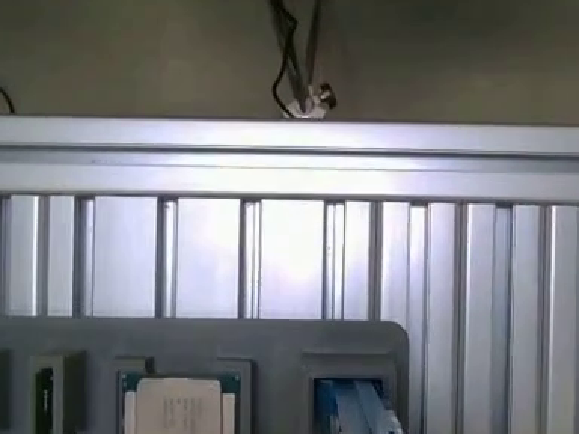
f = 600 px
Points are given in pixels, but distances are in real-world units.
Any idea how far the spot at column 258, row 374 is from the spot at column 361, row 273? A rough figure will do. About 66 millimetres.
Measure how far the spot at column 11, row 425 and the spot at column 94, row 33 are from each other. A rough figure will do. About 1067 millimetres.
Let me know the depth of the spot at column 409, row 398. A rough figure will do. About 267 millimetres.
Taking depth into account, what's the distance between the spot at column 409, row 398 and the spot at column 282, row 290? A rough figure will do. About 78 millimetres.
